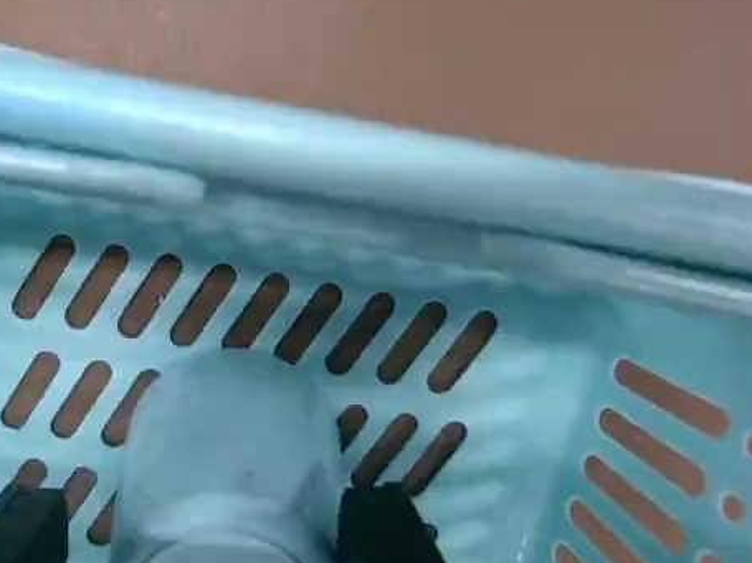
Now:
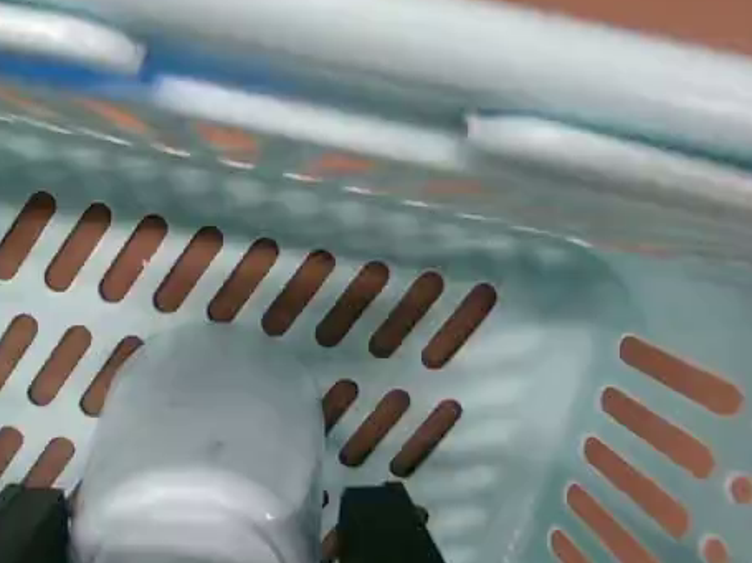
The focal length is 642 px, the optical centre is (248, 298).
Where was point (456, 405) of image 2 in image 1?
[462, 427]
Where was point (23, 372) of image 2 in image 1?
[47, 406]
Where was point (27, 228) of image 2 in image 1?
[48, 270]
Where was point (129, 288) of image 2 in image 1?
[147, 323]
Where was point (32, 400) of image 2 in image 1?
[55, 432]
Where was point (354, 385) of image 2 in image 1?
[364, 410]
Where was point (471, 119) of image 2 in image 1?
[484, 236]
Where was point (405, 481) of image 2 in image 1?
[415, 498]
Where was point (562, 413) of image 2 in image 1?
[563, 431]
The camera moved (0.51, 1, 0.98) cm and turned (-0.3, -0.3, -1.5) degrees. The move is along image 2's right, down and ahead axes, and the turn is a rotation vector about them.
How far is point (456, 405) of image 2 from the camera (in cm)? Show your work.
In image 1: (462, 427)
Lens distortion: small
Without the rotation = (462, 427) rotated by (0.3, 0.3, 1.5) degrees = (462, 429)
Shift in y = 429 - 405 = 24 px
Pixels from centre = 429 - 298 = 131 px
Depth = (focal length × move down - pixels from centre × move ahead) / shift = (642 × 1 - 131 × 0.98) / 24 = (642 - 128.38) / 24 = 513.62 / 24 = 21.4 cm
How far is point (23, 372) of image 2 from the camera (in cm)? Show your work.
In image 1: (47, 406)
Lens distortion: small
Without the rotation = (47, 406) rotated by (0.3, 0.3, 1.5) degrees = (48, 397)
Shift in x = 48 - 23 = 25 px
Pixels from centre = 48 - 248 = -200 px
Depth = (focal length × move right - pixels from centre × move ahead) / shift = (642 × 0.51 - (-200) × 0.98) / 25 = (327.42 - (-196)) / 25 = 523.42 / 25 = 20.9 cm
